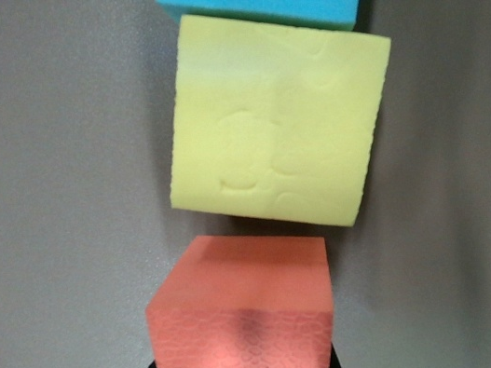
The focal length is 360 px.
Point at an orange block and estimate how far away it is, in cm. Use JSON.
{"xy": [240, 312], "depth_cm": 11.0}
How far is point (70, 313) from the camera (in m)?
0.188
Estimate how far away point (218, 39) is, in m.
0.105
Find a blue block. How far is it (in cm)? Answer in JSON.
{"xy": [325, 14], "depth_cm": 10.2}
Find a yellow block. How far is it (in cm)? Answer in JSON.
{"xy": [278, 102], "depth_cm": 10.9}
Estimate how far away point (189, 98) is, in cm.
10.9
